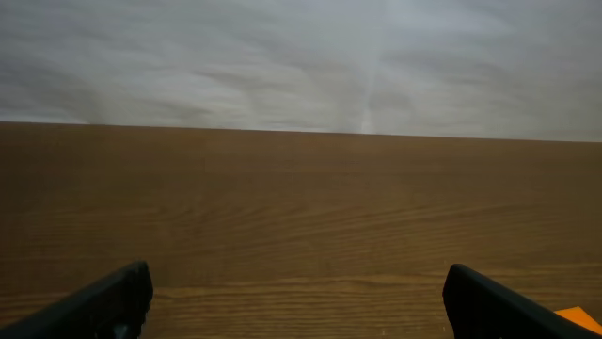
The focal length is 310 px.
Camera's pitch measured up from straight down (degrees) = 60
